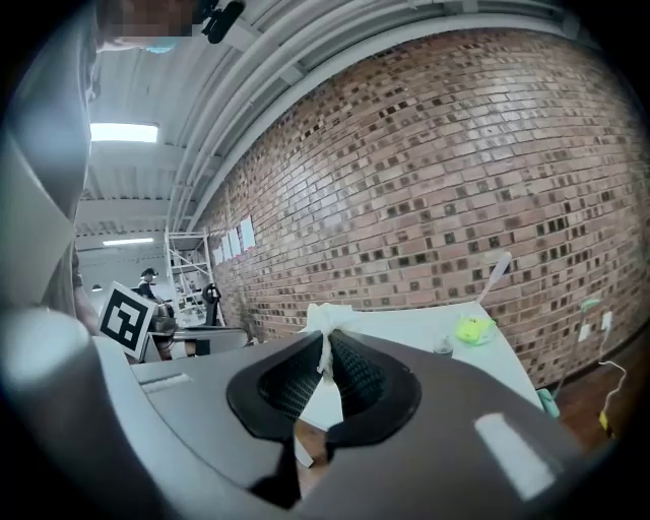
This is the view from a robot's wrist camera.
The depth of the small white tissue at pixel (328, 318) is 0.112 m.
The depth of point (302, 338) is 0.089 m.
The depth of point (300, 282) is 1.030 m.
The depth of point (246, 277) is 1.429 m.
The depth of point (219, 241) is 1.762 m.
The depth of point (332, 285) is 0.891 m.
